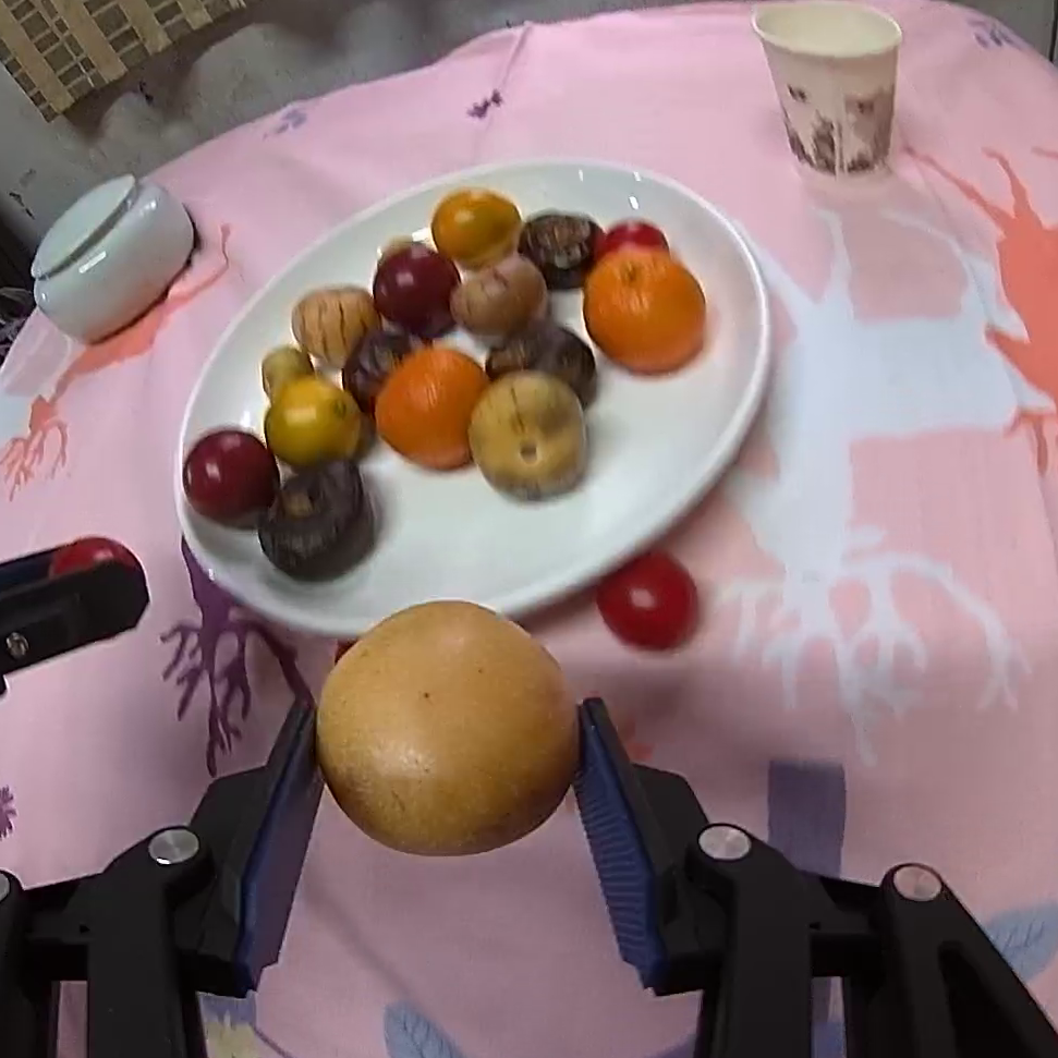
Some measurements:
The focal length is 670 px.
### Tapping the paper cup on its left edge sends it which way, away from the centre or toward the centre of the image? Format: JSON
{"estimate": "away from the centre"}

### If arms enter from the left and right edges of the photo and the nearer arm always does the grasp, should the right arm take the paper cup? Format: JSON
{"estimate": "yes"}

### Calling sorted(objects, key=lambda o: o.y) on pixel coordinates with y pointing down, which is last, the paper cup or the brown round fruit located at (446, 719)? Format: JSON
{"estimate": "the brown round fruit"}

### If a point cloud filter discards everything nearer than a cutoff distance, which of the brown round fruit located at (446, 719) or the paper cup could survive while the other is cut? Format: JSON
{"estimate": "the paper cup"}

